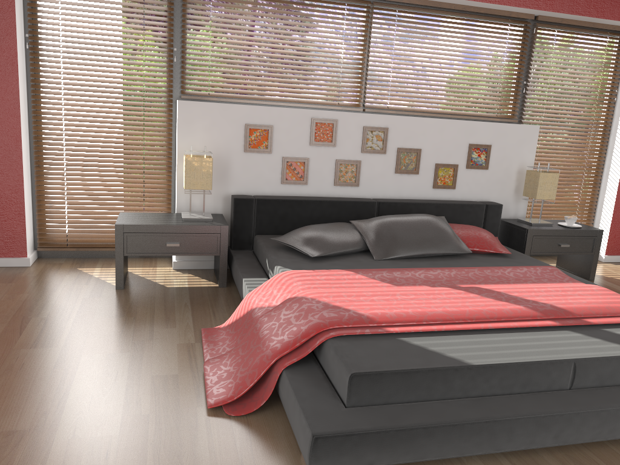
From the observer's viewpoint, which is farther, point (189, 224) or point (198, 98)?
point (198, 98)

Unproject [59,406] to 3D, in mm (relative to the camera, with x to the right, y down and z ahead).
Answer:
(-971, 674, 2078)

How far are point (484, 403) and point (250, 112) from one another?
8.51ft

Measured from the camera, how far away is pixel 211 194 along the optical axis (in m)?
3.57

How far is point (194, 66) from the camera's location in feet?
13.0

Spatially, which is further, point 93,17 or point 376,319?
point 93,17

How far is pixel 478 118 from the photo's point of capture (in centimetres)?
455

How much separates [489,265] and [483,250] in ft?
0.84

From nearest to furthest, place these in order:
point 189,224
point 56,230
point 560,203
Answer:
point 189,224 → point 56,230 → point 560,203

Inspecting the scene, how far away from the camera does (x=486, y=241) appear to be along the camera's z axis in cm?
368

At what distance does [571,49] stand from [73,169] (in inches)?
166

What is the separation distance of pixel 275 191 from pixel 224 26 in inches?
49.0

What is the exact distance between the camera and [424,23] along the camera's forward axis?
4.27 m

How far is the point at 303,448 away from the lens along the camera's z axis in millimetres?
1745

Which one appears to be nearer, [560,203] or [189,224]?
[189,224]

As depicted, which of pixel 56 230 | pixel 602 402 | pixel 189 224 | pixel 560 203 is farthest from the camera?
pixel 560 203

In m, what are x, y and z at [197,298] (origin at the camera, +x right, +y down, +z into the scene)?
(-0.70, 0.41, 3.34)

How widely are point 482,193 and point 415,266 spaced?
152cm

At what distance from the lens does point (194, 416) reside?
207 centimetres

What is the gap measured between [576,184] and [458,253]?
2.15 m

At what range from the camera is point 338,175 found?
407 centimetres

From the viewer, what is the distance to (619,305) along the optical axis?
8.59 feet

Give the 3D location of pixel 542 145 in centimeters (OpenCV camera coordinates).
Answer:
(211, -79, 486)
